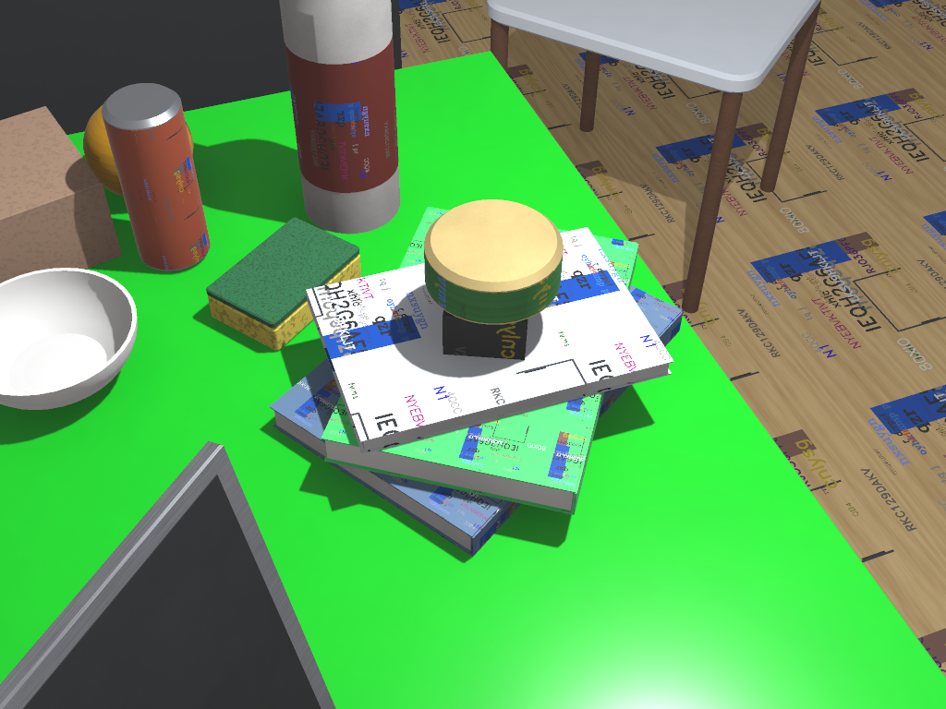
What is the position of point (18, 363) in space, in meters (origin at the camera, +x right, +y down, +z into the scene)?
(-0.311, 0.006, 0.784)

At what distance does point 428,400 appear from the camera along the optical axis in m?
0.697

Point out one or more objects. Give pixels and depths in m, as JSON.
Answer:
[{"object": "can", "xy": [492, 261], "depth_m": 0.681}]

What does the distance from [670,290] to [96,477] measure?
1.389 metres

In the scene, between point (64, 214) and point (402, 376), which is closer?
point (402, 376)

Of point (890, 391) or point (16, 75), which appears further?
point (890, 391)

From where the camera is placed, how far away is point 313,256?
82.7 cm

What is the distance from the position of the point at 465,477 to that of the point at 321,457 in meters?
0.105

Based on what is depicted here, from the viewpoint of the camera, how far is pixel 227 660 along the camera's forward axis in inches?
19.54

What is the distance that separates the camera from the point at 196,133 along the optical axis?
97.8 cm

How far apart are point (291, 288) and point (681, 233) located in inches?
54.40

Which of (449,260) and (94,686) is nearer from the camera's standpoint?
(94,686)

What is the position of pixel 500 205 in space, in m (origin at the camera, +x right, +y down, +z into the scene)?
(0.017, -0.093, 0.718)

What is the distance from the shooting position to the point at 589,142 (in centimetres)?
226.7

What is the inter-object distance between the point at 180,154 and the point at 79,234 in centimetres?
10.7

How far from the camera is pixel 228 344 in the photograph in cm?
80.4

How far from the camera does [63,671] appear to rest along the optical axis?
0.406 meters

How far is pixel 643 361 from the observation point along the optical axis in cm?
72.1
